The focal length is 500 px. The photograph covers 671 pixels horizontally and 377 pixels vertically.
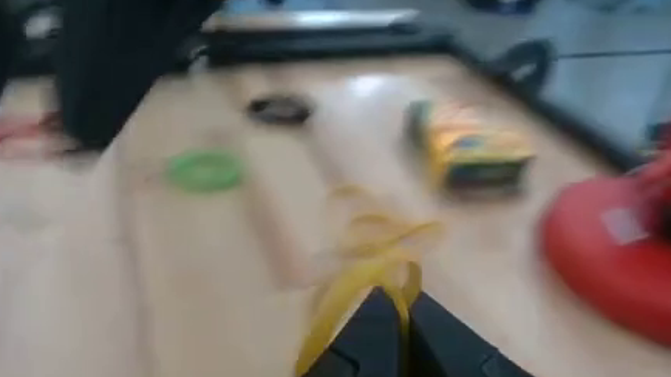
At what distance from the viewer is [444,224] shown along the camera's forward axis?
0.348m

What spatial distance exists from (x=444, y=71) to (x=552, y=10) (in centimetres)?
406.0

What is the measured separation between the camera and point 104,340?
248 millimetres

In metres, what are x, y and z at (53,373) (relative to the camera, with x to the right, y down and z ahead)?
(-0.131, 0.086, 0.232)

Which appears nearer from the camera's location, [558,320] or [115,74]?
[115,74]

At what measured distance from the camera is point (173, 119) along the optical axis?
44.2cm

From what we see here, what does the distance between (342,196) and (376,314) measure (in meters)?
0.279

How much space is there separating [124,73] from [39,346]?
19.4cm

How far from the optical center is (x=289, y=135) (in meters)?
0.435

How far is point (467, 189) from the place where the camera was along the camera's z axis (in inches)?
15.11

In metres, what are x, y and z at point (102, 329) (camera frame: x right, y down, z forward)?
(-0.118, 0.072, 0.255)

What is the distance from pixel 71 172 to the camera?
36.7cm

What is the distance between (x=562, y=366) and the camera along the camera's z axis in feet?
0.830

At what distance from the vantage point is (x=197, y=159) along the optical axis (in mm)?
388

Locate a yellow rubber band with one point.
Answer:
[359, 283]

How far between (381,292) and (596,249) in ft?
0.815

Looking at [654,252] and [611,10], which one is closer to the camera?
[654,252]

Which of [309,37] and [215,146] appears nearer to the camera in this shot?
[215,146]
